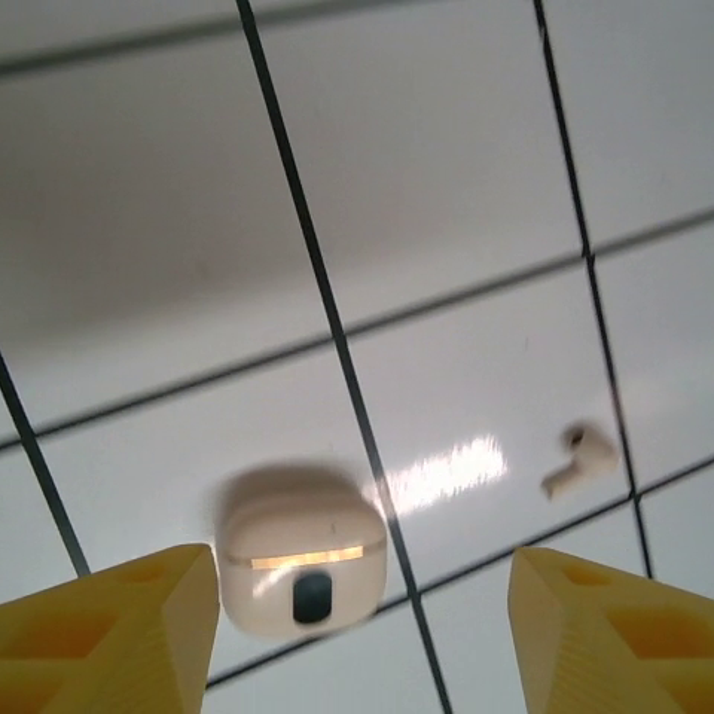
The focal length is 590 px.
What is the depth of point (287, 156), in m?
0.18
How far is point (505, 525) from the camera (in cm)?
22.3
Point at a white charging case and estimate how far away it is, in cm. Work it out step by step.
Position in the image: (302, 551)
Opposite edges: (302, 490), (302, 634)
Span in pixels = 634 - 490 = 144 px
Actual span: about 4.4 cm
Depth = focal length * actual span / span in pixels = 590 * 4.4 / 144 = 18.0 cm
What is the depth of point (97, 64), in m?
0.17
